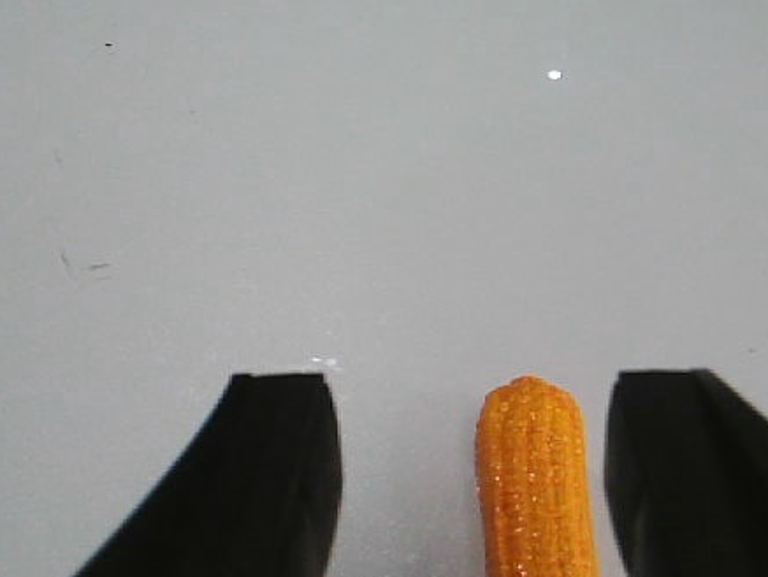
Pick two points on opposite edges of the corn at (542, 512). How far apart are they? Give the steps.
Physical size ≈ 4.1 cm
Opposite edges: (483, 519), (589, 508)
Size in pixels = √((589 - 483)² + (519 - 508)²) = 107 px
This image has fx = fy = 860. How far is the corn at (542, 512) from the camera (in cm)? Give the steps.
Distance = focal length × physical size / size in pixels = 860 × 4.1 / 107 = 33.0 cm
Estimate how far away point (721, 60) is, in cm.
58.7
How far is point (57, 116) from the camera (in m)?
0.582
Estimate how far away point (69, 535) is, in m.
0.375
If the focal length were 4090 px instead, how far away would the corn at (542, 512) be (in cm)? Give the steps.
Distance = focal length × physical size / size in pixels = 4090 × 4.1 / 107 = 156.7 cm
